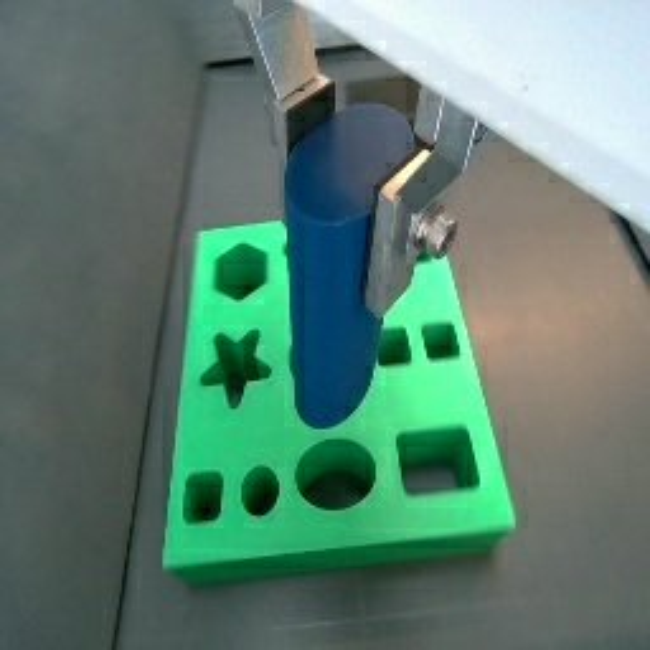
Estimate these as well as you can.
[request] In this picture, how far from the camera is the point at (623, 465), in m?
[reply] I'd estimate 0.315 meters.
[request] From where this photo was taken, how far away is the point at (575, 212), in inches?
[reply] 17.3 inches.
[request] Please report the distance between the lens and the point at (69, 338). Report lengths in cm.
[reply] The point at (69, 338) sits about 32.3 centimeters away.
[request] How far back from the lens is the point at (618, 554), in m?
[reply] Depth: 0.287 meters.
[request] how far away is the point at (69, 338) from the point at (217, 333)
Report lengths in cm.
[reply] That's roughly 12.0 centimeters.
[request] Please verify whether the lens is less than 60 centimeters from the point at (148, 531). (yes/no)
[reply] Yes
